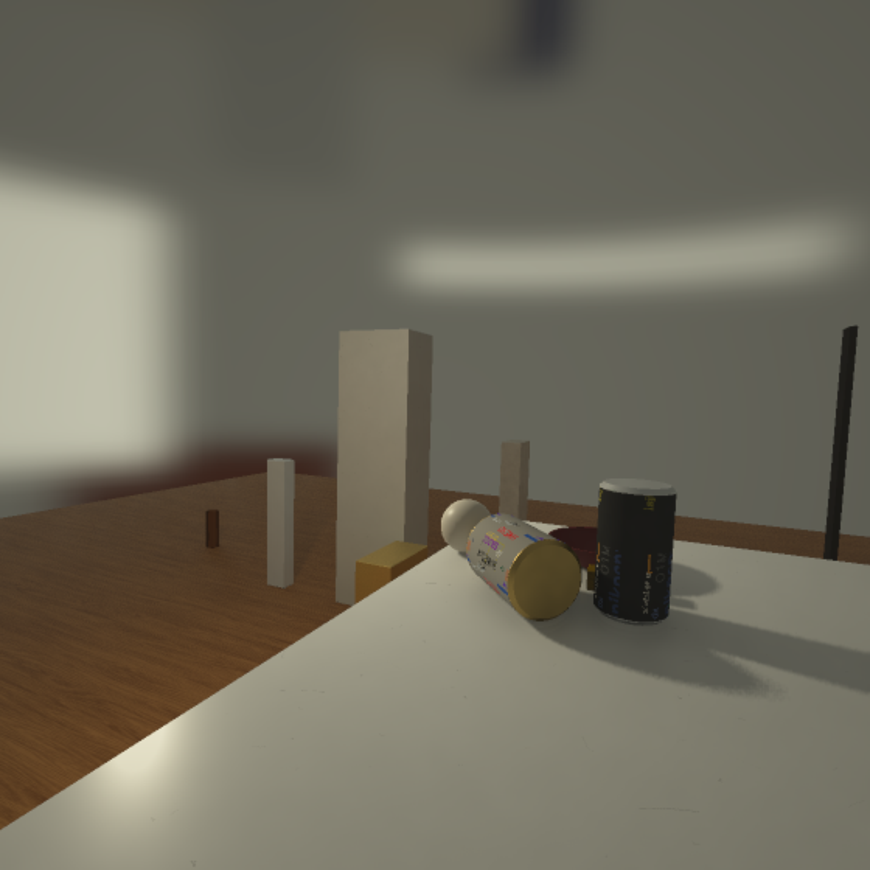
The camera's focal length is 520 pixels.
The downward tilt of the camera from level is 4°.
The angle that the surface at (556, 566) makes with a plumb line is 0°.
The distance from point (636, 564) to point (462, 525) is 23 centimetres.
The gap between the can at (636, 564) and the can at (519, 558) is 2 centimetres.
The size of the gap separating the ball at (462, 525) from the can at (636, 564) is 16 centimetres.
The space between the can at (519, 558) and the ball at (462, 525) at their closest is 7 centimetres.
